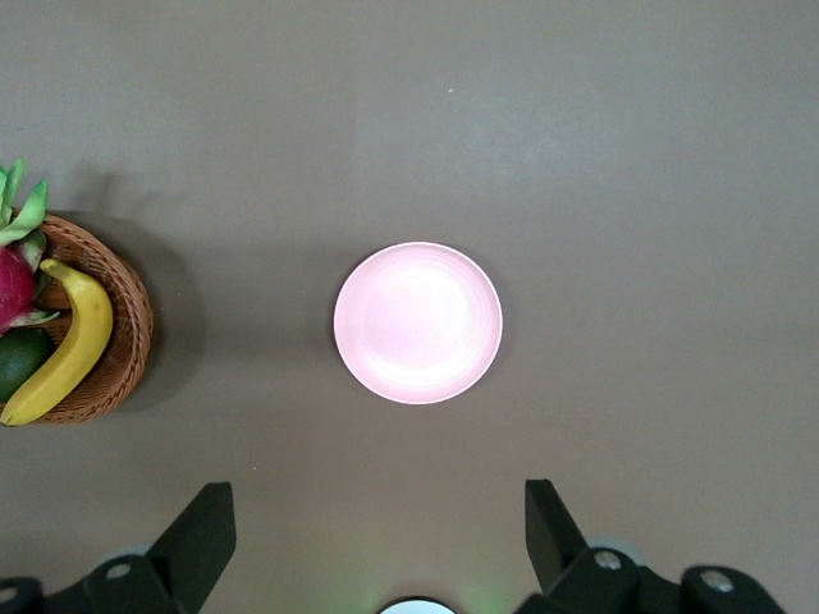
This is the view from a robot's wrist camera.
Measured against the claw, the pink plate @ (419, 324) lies right.
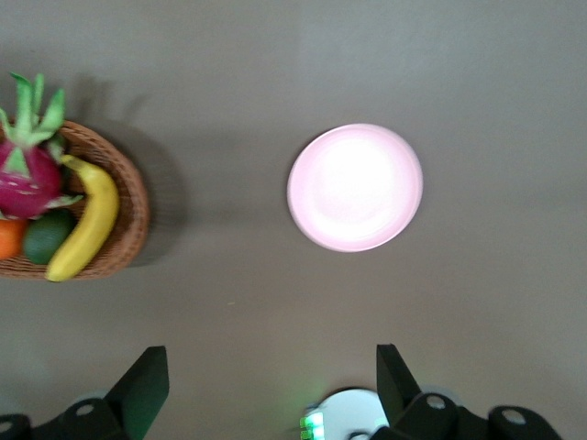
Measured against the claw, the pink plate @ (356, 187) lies right.
